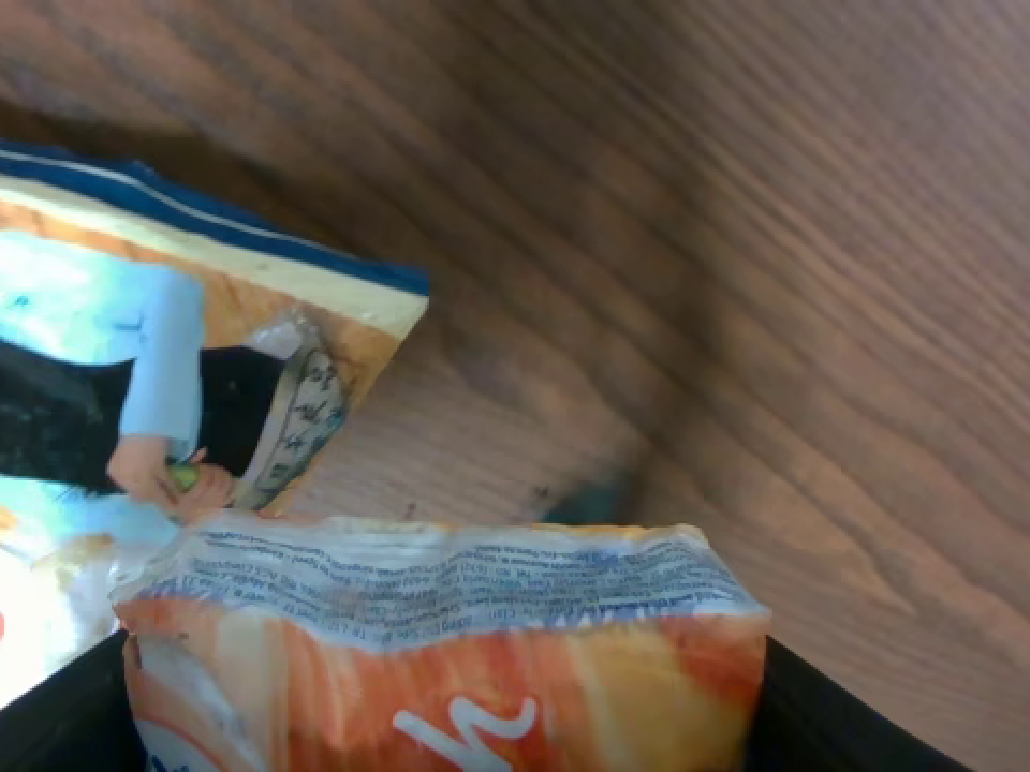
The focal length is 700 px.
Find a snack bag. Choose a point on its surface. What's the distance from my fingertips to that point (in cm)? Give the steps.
Where the fingertips would meet: at (428, 634), depth: about 9.5 cm
Snack bag: at (350, 644), depth: about 6.3 cm
Ahead = object depth - fingertip depth = 6.3 - 9.5 = -3.2 cm
Right of the fingertips: about -0.7 cm
Down from the fingertips: about -1.0 cm
Total distance = sqrt(ahead^2 + right^2 + down^2) = sqrt((-3.2)^2 + (-0.7)^2 + (-1.0)^2) = 3.4 cm
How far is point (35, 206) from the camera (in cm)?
10.9
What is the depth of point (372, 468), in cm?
17.8
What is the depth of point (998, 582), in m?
0.25
